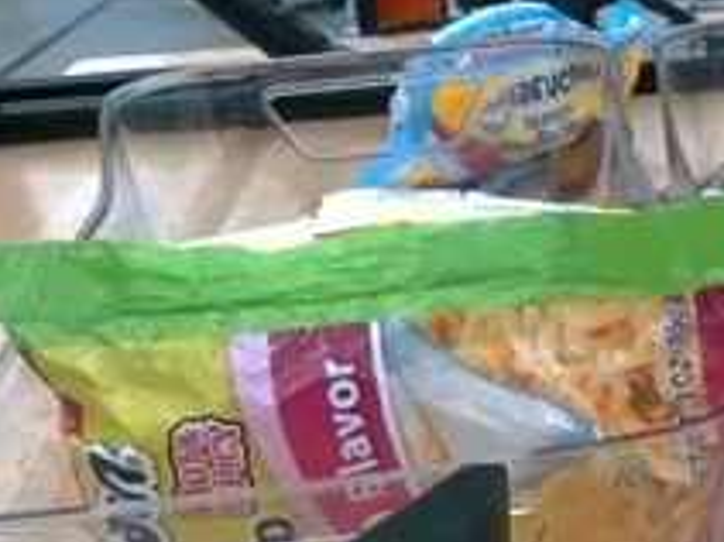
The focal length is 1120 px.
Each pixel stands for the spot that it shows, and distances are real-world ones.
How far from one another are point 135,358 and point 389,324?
0.121ft

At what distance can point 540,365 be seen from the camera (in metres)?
0.175

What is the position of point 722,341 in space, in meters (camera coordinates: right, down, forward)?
(0.058, 0.011, 0.171)

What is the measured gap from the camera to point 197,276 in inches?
6.80

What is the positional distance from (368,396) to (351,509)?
19mm

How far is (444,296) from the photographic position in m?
0.173

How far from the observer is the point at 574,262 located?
0.176 m

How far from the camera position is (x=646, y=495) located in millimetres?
175

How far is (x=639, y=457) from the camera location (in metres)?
0.172

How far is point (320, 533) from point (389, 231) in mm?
49

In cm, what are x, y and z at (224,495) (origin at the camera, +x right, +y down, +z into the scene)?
(-2.0, 3.4, 17.4)

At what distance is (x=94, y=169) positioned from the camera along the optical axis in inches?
26.03

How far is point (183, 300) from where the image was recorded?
0.172m

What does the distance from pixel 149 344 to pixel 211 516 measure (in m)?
0.029

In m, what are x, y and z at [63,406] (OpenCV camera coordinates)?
(-0.044, 0.021, 0.180)

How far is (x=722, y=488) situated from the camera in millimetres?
179
